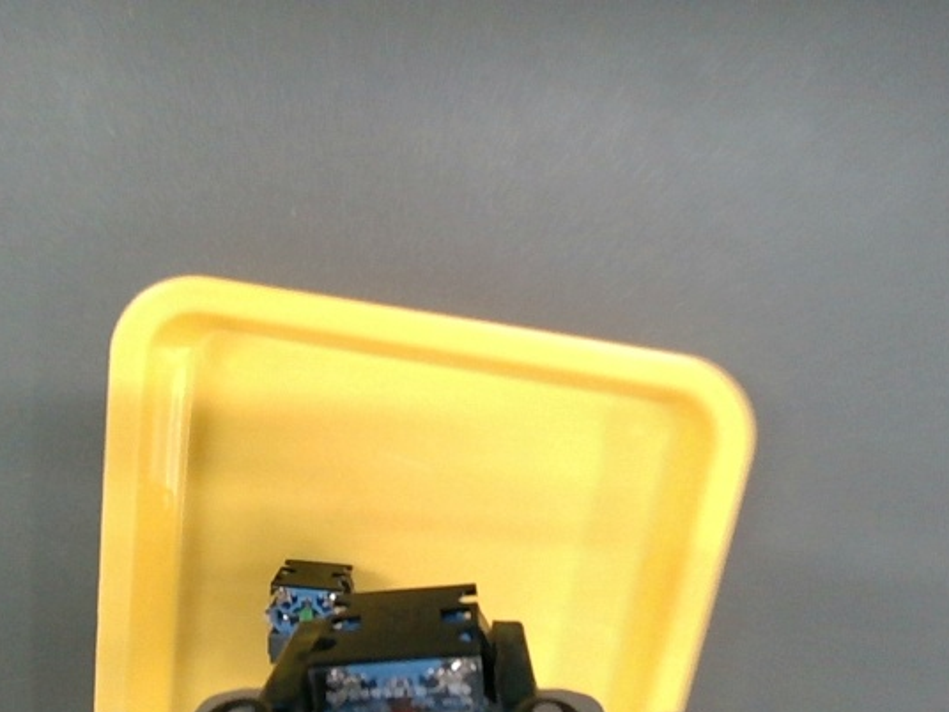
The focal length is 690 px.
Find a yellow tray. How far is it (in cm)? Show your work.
Pixel: (563, 473)
Opposite edges: (103, 505), (729, 530)
Apparent size = √((729 - 103)² + (530 - 505)²) = 626 px
Real size ≈ 26.9 cm
Depth = focal length · real size / apparent size = 690 · 26.9 / 626 = 29.7 cm
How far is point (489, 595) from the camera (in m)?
0.33
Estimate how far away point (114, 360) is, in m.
0.28
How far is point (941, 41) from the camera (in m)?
0.27
